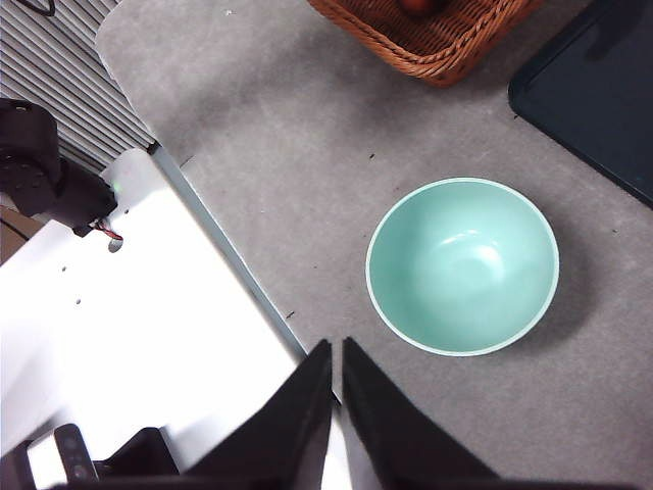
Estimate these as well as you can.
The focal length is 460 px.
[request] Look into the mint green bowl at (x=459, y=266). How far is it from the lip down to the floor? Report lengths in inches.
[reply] 2.2
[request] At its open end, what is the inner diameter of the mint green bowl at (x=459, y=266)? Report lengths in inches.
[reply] 4.4
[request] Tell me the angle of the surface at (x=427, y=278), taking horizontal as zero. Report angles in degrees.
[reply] 20
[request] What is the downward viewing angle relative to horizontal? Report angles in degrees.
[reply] 59
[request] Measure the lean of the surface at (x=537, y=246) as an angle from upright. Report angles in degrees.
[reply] 16
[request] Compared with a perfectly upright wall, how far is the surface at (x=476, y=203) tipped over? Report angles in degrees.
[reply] 23
